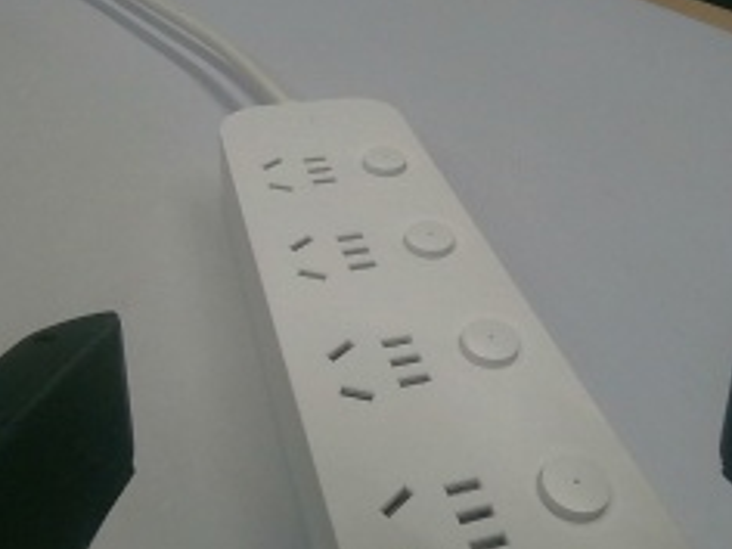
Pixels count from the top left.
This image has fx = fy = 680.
<question>Estimate how far the spot at 342,327 lies from the spot at 178,283 in the physical scene. (in centimetres)</question>
<answer>7.7</answer>
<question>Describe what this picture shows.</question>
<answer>A white power strip with a row of sockets and round buttons lies on a pale surface, with its cord running off at the top and dark gripper fingers at the left and right edges.</answer>
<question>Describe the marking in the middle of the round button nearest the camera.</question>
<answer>It has a tiny dark dot at its center.</answer>
<question>Range to the spot at 131,1, in centimetres?</question>
<answer>38.3</answer>
<question>The strip at 438,376 to the spot at 476,299, how far, in centimetres?</question>
<answer>3.0</answer>
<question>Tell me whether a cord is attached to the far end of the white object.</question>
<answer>Yes, a pale cord runs from its far end.</answer>
<question>The strip at 438,376 — depth, in centimetres?</question>
<answer>15.7</answer>
